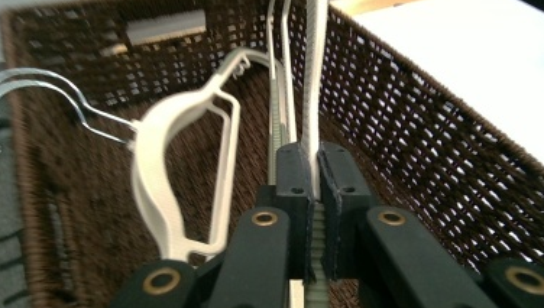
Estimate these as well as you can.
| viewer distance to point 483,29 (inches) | 22 |
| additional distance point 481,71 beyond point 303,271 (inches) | 15 |
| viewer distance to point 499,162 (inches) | 8 |
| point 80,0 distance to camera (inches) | 10 |
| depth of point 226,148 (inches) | 12 |
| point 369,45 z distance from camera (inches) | 11 |
